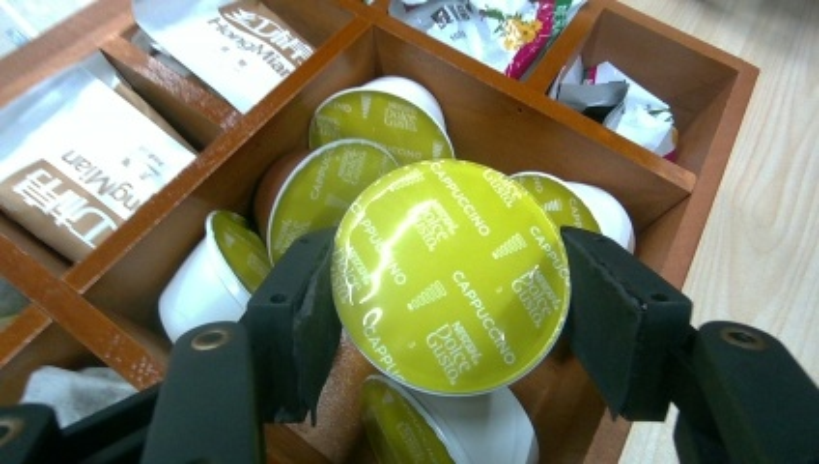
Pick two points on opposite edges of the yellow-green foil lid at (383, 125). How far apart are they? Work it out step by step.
Real size ≈ 4.5 cm
Endpoints: (316, 114), (447, 137)
Apparent size = √((447 - 316)² + (137 - 114)²) = 133 px
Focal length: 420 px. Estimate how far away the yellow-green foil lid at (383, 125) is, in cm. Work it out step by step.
Depth = focal length · real size / apparent size = 420 · 4.5 / 133 = 14.2 cm
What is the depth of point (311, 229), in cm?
12.1
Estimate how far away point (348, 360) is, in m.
0.14
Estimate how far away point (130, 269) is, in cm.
10.9
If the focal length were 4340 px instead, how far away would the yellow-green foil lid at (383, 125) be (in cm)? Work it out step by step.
Depth = focal length · real size / apparent size = 4340 · 4.5 / 133 = 146.8 cm
